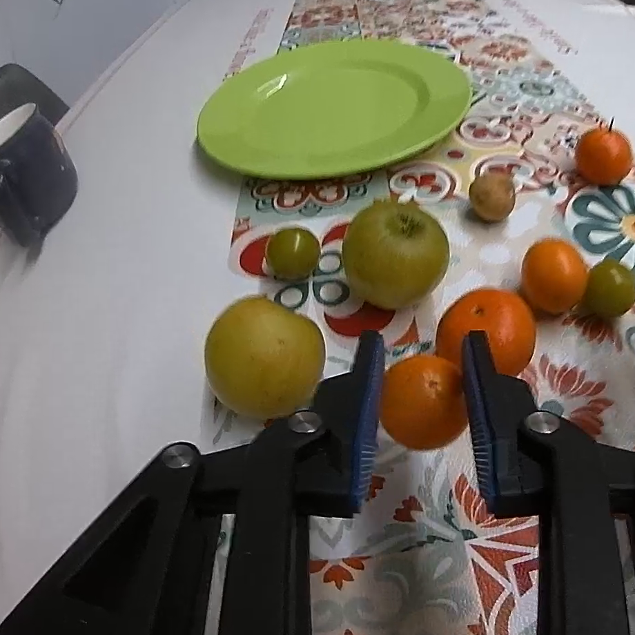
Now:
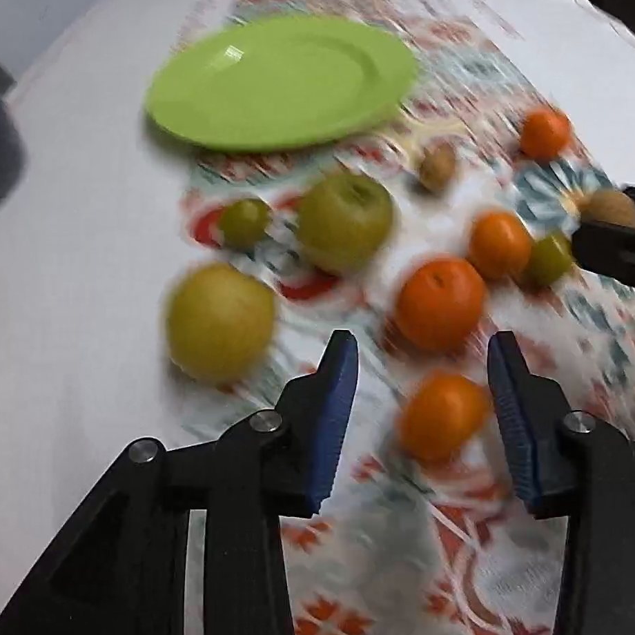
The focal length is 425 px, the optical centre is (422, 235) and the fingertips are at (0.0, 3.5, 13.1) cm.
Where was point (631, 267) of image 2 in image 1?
out of view
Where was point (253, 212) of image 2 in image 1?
[299, 244]
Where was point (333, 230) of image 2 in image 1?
[376, 263]
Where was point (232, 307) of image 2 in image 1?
[270, 342]
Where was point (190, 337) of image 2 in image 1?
[230, 371]
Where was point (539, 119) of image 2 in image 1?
[596, 140]
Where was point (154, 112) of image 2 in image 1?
[204, 141]
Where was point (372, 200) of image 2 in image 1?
[418, 230]
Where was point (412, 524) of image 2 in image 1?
[449, 567]
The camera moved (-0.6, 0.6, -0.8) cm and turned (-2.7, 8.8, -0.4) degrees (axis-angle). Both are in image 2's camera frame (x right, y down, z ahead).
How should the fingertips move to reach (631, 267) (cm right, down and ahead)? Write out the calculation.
Match in image 1: out of view, so can't triangulate
Estimated depth: about 12.1 cm
Right of the camera: about 6.5 cm
Down from the camera: about 1.0 cm
Offset = (right, down, depth) - fingertips = (6.5, 1.0, 12.1) - (0.0, 3.5, 13.1) = (6.5, -2.5, -1.0) cm
Between the fingers? no
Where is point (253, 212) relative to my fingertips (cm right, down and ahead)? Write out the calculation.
Match in image 1: (299, 244)
Lens distortion: too large to triangulate
Estimated depth: about 20.1 cm
Right of the camera: about -8.5 cm
Down from the camera: about -1.2 cm
Offset = (right, down, depth) - fingertips = (-8.5, -1.2, 20.1) - (0.0, 3.5, 13.1) = (-8.5, -4.7, 7.0) cm
Between the fingers? no
